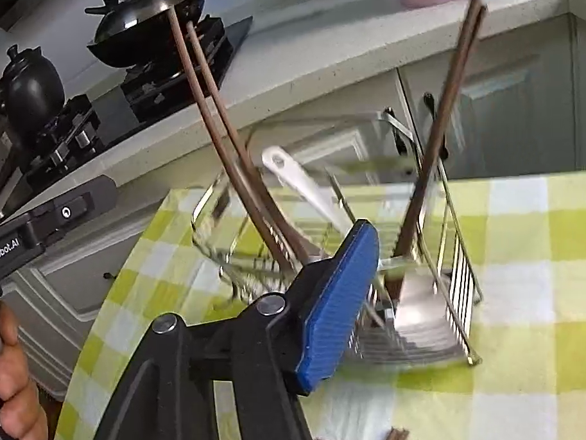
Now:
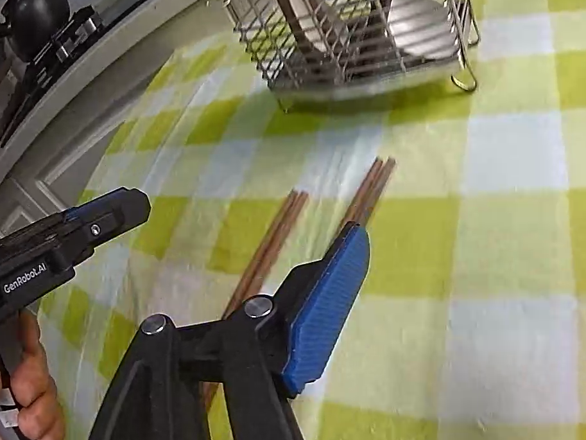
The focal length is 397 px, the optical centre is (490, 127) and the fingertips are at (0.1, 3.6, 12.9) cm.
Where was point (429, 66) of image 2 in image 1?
[433, 357]
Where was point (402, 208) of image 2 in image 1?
out of view
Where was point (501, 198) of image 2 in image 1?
out of view
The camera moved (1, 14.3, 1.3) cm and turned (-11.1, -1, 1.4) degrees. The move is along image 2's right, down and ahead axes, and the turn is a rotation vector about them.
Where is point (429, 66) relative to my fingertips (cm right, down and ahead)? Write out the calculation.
Match in image 1: (433, 357)
Lens distortion: too large to triangulate
Estimated depth ≈ 24.4 cm
Right of the camera = (x - centre x) · depth / focal length = (429 - 490) · 24.4 / 397 = -3.7 cm
Down from the camera = (y - centre y) · depth / focal length = (66 - 127) · 24.4 / 397 = -3.7 cm
From the fingertips = (right, down, depth) - fingertips = (-3.7, -3.7, 24.4) - (0.1, 3.6, 12.9) = (-3.8, -7.3, 11.5) cm
Between the fingers? no
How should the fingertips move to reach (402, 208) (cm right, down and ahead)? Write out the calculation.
Match in image 1: out of view, so can't triangulate
Estimated depth ≈ 21.3 cm
Right of the camera ≈ -4.9 cm
Down from the camera ≈ 4.5 cm
From the fingertips = (right, down, depth) - fingertips = (-4.9, 4.5, 21.3) - (0.1, 3.6, 12.9) = (-5.0, 0.9, 8.4) cm
Between the fingers? no
